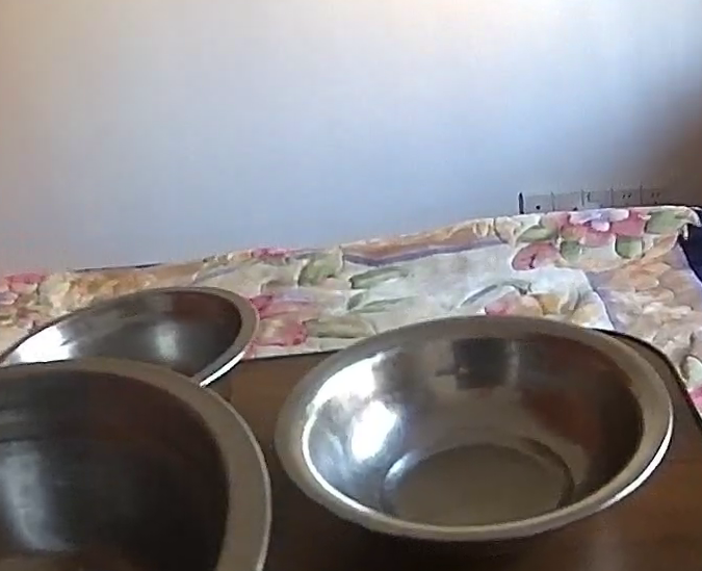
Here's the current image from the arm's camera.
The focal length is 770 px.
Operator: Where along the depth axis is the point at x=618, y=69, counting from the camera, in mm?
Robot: 1900 mm
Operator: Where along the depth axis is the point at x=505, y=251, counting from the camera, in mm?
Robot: 1235 mm
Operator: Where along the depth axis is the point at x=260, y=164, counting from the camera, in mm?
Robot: 2098 mm
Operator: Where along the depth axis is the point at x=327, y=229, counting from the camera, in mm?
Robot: 2147 mm
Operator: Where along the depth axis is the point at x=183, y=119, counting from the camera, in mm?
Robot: 2070 mm
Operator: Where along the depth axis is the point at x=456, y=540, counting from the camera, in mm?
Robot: 197 mm
